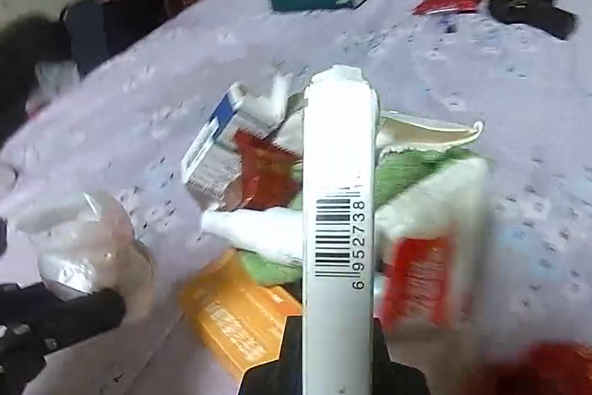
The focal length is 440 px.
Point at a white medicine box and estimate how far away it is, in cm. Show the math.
Pixel: (340, 265)
Endpoints: (302, 314), (372, 315)
Size in the image = sqrt((372 - 302)**2 + (315 - 314)**2) = 70 px
Actual size ~ 1.3 cm
Depth = focal length * actual size / size in the image = 440 * 1.3 / 70 = 8.2 cm
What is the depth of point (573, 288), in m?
0.208
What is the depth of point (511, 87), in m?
0.358
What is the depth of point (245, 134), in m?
0.280
